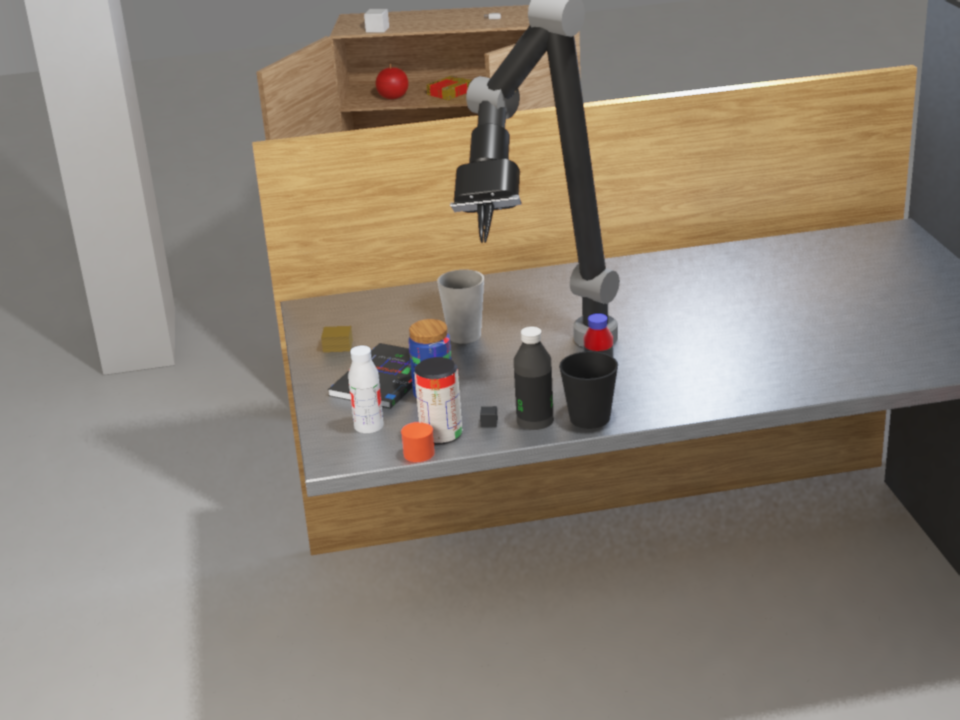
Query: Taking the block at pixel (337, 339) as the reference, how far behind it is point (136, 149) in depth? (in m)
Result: 1.11 m
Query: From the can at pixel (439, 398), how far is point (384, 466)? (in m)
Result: 0.13 m
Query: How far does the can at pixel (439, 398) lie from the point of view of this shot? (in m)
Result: 2.18 m
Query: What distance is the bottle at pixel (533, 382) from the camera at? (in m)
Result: 2.20 m
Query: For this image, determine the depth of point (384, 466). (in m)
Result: 2.17 m
